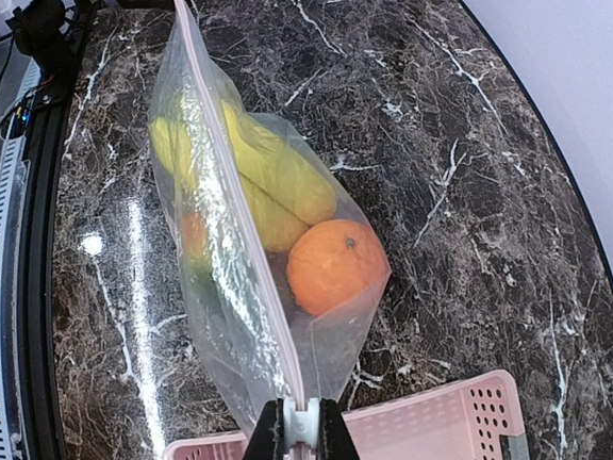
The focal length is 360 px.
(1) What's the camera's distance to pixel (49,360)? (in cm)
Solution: 32.5 cm
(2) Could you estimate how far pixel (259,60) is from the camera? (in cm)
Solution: 48.7 cm
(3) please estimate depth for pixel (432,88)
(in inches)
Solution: 18.7 in
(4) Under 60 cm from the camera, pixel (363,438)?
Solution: yes
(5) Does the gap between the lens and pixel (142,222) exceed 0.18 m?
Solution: yes
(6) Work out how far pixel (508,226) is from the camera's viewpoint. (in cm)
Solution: 40.1 cm
